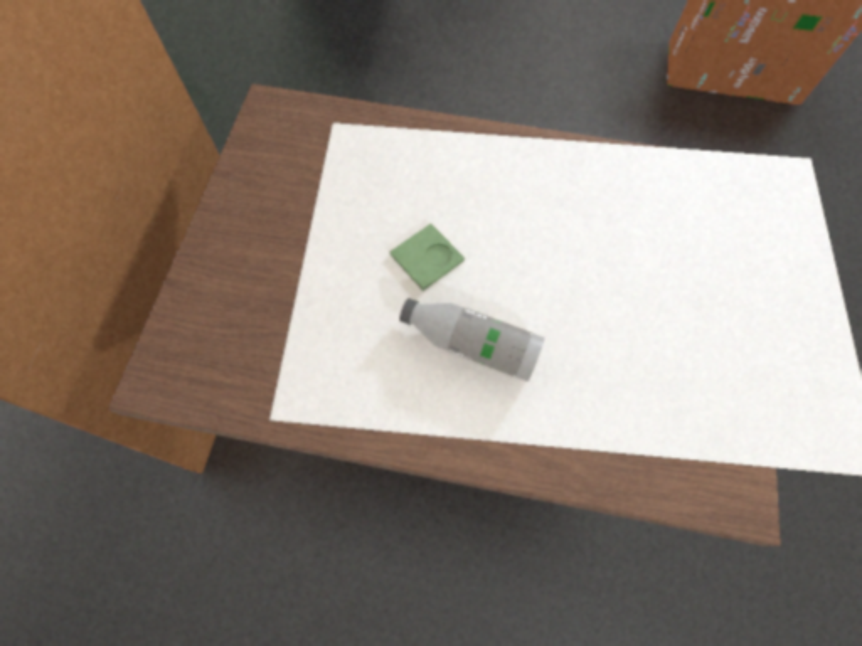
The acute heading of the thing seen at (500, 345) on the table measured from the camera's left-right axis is 22 degrees.
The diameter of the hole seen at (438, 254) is 3.4 centimetres.
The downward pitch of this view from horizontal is 67 degrees.
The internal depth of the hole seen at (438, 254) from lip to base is 0.5 centimetres.
